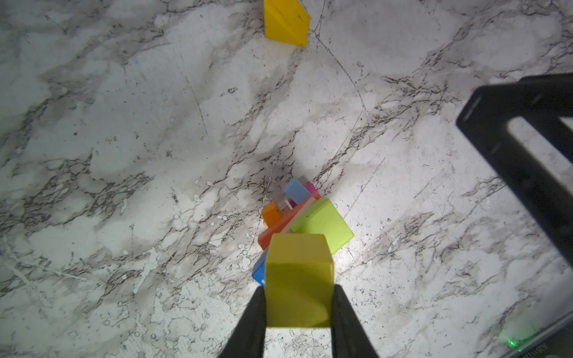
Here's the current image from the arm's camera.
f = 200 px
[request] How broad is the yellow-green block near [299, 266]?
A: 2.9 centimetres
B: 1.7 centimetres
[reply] A
